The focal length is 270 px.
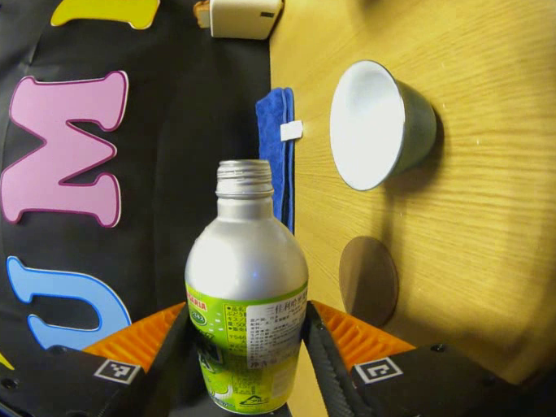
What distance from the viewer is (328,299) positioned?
32.1cm

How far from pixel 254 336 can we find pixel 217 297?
0.027 metres

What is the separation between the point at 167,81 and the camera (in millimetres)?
444

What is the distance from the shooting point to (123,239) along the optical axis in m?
0.427

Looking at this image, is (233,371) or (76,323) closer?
(233,371)

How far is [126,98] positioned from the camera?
406mm

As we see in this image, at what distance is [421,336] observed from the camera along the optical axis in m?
0.160

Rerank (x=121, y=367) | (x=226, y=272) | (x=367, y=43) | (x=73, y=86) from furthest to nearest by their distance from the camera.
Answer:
1. (x=73, y=86)
2. (x=367, y=43)
3. (x=226, y=272)
4. (x=121, y=367)

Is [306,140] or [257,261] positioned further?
[306,140]

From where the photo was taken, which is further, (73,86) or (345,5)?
(73,86)

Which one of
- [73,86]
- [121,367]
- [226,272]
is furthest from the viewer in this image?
[73,86]

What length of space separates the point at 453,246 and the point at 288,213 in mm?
321

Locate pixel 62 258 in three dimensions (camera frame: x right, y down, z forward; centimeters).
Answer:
(-41.8, 12.8, 37.7)

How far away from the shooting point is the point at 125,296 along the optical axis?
432 mm

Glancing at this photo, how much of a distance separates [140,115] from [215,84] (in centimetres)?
17.8

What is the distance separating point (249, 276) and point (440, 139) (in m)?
0.160

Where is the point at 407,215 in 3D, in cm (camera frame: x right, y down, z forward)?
(10.5, 0.8, 19.2)

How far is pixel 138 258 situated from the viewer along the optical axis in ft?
1.449

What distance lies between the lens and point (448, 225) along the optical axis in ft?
0.496

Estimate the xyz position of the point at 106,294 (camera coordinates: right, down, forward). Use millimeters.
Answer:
(-332, 207, 413)

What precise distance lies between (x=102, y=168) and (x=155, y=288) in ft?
0.940

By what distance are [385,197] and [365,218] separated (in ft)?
0.129

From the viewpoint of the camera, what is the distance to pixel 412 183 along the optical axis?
0.608 ft
